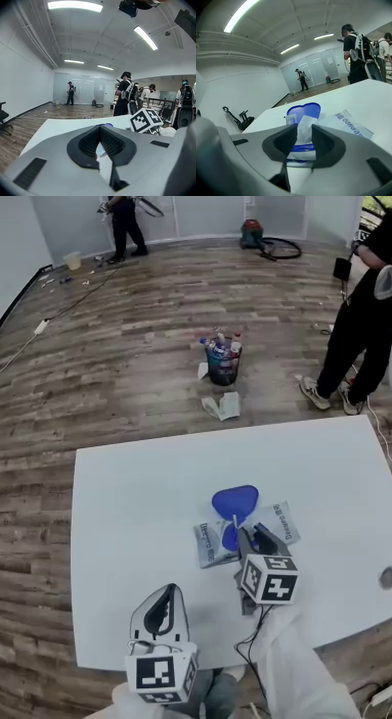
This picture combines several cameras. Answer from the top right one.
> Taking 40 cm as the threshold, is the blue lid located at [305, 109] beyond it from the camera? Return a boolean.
False
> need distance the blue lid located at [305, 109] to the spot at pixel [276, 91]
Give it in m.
3.704 m.
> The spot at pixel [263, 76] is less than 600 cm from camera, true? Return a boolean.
True
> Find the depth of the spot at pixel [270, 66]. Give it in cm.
363.2 cm.
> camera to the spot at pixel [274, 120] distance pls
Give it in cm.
30.0 cm.
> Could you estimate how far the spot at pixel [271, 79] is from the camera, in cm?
351.9 cm.
